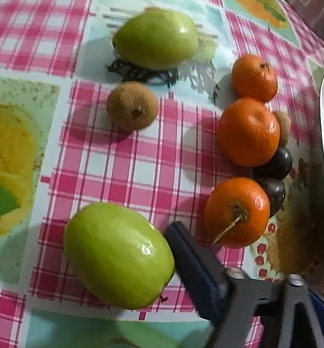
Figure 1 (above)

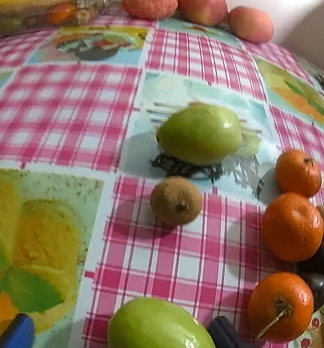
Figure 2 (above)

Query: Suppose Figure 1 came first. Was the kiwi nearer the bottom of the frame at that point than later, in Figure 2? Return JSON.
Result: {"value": "no"}
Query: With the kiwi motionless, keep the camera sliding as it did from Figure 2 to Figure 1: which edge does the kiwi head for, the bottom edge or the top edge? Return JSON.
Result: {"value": "the top edge"}
